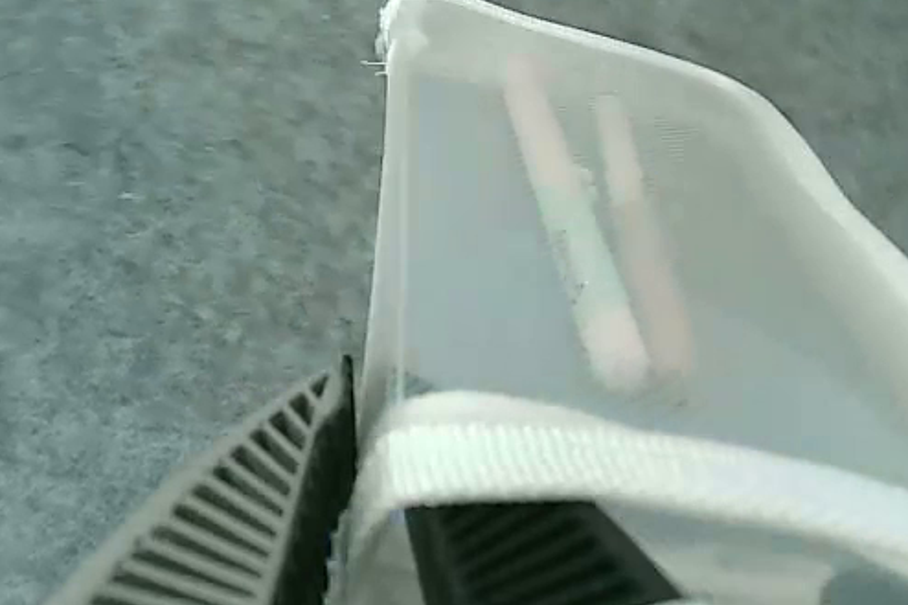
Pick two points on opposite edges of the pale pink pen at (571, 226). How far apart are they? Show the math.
True size ≈ 1.6 cm
Endpoints: (548, 235), (595, 218)
Size in the image = √((595 - 548)² + (235 - 218)²) = 50 px
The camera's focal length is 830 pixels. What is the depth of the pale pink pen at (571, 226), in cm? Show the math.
Depth = focal length · true size / size in the image = 830 · 1.6 / 50 = 26.6 cm
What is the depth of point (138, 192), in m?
0.249
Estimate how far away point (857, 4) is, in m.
0.280
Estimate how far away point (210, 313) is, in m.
0.252
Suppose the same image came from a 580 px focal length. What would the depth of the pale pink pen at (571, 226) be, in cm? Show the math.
Depth = focal length · true size / size in the image = 580 · 1.6 / 50 = 18.6 cm
